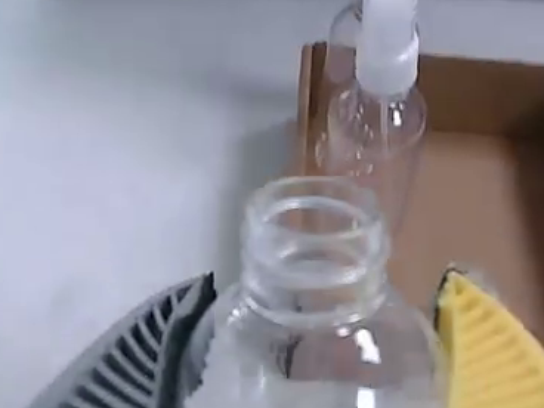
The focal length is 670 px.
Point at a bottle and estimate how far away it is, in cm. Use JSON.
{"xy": [314, 405], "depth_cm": 9.9}
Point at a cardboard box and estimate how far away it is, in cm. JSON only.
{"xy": [521, 194], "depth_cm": 36.6}
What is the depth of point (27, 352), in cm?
28.8
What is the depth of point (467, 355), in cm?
10.8
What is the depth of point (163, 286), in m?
0.315
